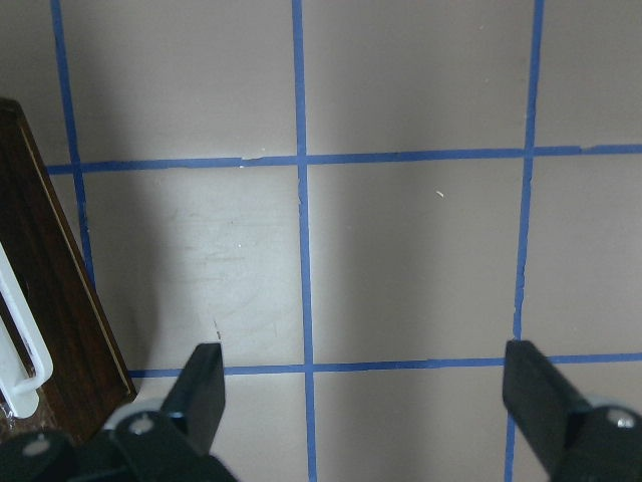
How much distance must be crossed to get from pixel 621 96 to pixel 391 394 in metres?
0.40

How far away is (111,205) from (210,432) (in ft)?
1.37

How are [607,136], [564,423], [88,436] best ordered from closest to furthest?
[564,423] < [88,436] < [607,136]

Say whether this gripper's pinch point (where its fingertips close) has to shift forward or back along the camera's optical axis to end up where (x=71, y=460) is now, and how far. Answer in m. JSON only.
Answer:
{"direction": "back", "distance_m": 0.063}

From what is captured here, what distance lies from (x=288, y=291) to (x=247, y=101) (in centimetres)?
20.2

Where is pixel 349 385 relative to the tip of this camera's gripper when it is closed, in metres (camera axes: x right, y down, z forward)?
(0.012, 0.128, 0.377)

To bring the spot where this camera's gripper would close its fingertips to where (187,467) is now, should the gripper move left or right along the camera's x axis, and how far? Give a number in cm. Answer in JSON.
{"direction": "left", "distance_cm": 3.7}

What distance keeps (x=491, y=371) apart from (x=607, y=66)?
1.124 ft

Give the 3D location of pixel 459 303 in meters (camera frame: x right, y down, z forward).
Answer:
(0.144, 0.071, 0.518)

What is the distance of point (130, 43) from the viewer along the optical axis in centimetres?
45.7

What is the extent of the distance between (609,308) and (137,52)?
22.30 inches

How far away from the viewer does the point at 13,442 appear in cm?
9.4

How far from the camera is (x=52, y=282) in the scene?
17.38 inches

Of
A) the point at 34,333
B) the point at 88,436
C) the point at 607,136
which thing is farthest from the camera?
the point at 607,136

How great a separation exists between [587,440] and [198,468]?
0.249 feet

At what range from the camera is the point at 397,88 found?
468 millimetres

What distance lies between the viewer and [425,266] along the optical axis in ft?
1.67

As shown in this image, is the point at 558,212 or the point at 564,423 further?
the point at 558,212

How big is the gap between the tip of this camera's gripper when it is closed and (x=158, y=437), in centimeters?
7.7

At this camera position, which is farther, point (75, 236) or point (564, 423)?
point (75, 236)

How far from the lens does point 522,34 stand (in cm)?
45.8

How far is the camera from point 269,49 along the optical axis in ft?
1.51

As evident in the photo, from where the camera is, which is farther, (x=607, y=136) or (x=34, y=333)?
(x=607, y=136)

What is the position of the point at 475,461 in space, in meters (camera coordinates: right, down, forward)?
(0.175, 0.265, 0.558)

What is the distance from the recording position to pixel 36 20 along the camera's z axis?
0.45m

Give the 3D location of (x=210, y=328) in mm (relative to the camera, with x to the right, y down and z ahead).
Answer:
(-132, 99, 520)

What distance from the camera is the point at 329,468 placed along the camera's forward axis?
21.95 inches
